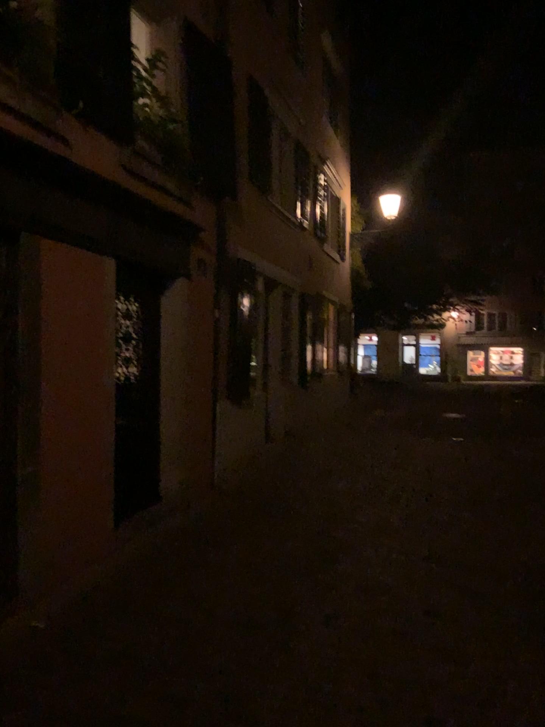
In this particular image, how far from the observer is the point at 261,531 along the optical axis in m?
4.68

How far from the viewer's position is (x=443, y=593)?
3545mm

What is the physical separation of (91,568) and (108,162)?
273cm

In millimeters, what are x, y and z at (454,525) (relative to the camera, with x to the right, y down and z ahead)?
(1441, 1338, 4777)

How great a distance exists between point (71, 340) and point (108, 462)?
958 mm

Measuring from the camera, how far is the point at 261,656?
294cm

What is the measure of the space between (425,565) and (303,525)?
3.73ft

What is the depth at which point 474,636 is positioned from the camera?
3055 millimetres

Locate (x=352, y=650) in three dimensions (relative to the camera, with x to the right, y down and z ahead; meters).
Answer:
(0.39, 1.44, 2.96)

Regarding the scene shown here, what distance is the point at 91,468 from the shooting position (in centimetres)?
410

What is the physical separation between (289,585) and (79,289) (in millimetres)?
2297

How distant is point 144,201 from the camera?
4691 mm

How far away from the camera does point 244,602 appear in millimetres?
3488

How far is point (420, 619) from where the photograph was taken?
3.24 metres

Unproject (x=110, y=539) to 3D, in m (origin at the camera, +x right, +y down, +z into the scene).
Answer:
(-1.16, 1.33, 4.37)

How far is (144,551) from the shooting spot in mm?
4203

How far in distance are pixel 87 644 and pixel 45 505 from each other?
37.2 inches
